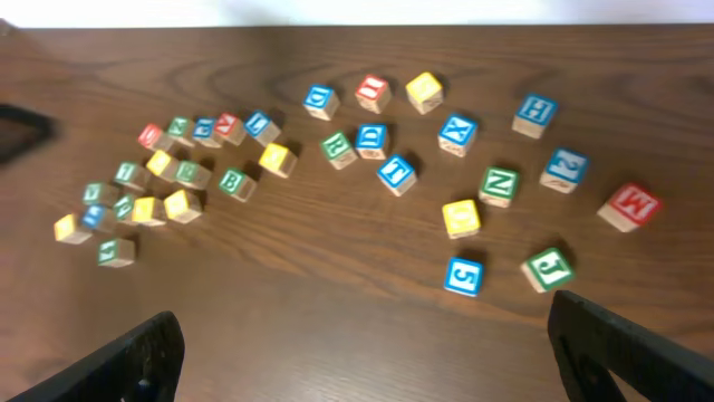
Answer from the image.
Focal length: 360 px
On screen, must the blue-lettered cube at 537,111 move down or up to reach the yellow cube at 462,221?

down

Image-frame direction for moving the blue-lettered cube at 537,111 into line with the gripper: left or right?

left

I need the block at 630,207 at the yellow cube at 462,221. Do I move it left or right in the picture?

left

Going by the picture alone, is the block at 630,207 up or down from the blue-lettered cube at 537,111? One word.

down

